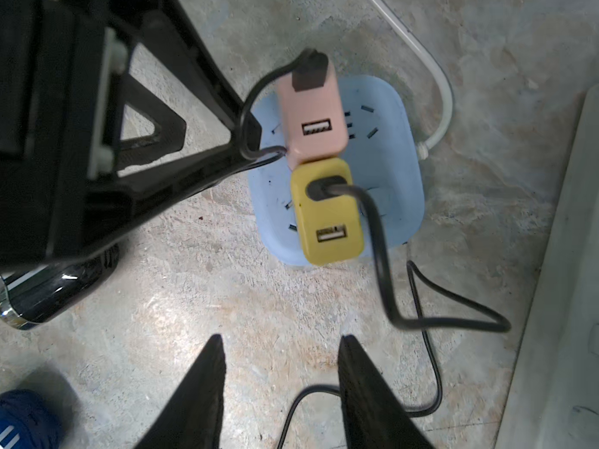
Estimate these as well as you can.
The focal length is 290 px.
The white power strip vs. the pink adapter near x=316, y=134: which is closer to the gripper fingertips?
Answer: The pink adapter
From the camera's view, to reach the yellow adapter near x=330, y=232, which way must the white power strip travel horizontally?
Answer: Left
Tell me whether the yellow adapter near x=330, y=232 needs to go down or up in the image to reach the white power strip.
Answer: Down
